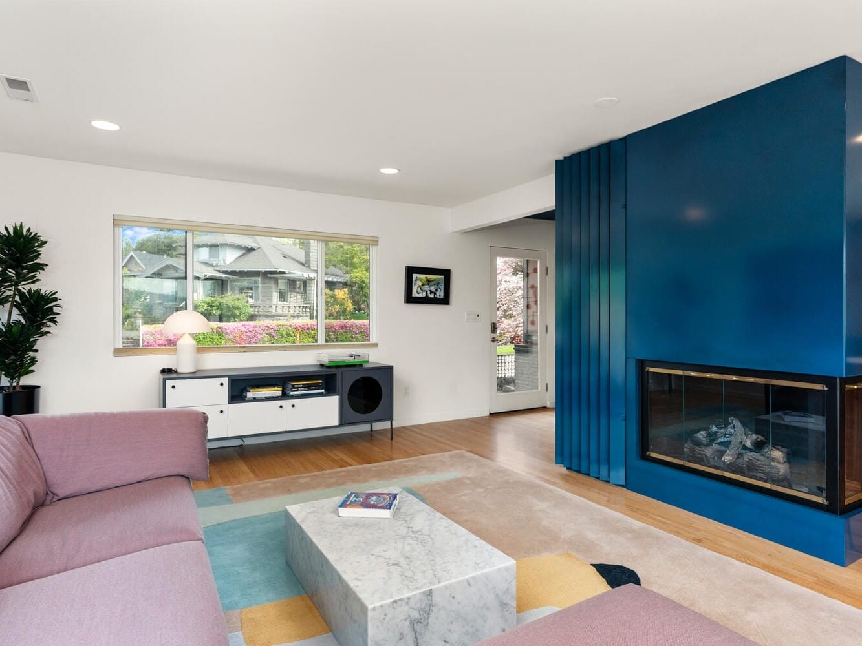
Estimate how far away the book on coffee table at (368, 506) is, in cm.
228.1
